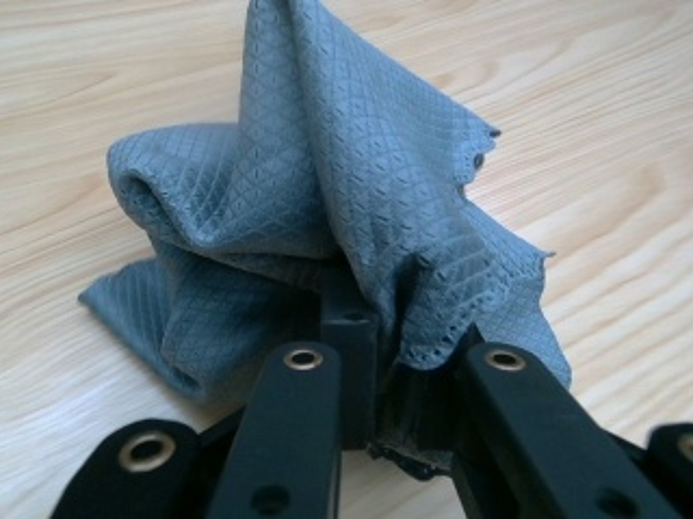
* **the point at (299, 204) z distance from camera:** 8.9 centimetres
* **farther target (the point at (217, 251), the point at (449, 29)):** the point at (449, 29)
* **the cloth at (336, 204) camera range:** 8.2 centimetres
* **depth margin the point at (89, 124) over the point at (410, 254):** 10.8 centimetres
* **less depth (the point at (46, 135) vs the point at (18, 258)):** the point at (18, 258)
